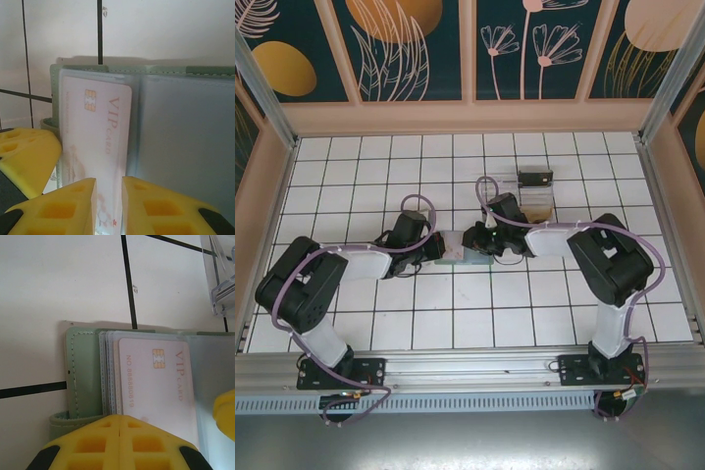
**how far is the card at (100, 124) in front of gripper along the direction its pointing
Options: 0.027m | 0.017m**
0.027m

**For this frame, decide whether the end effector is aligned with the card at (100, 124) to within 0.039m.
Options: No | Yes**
Yes

